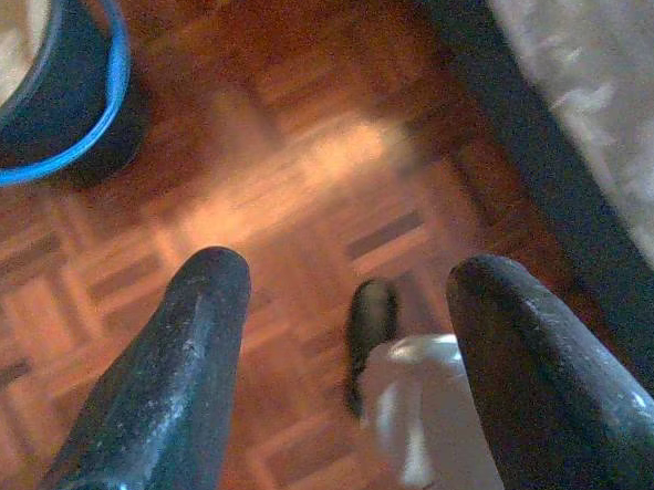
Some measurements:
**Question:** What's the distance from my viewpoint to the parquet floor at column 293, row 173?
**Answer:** Looks like 69 cm.

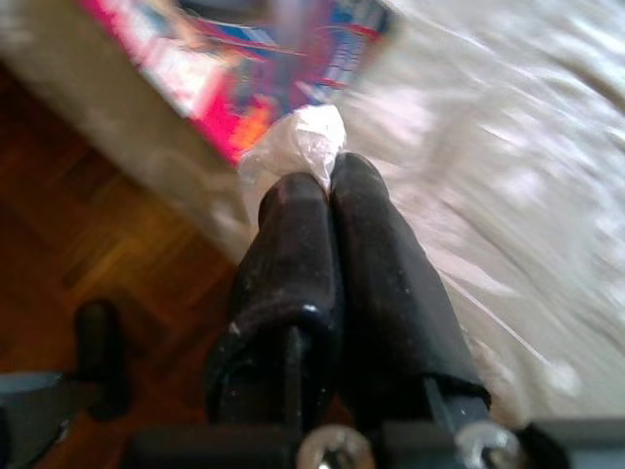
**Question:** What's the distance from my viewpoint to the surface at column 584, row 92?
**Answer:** Looks like 30 cm.

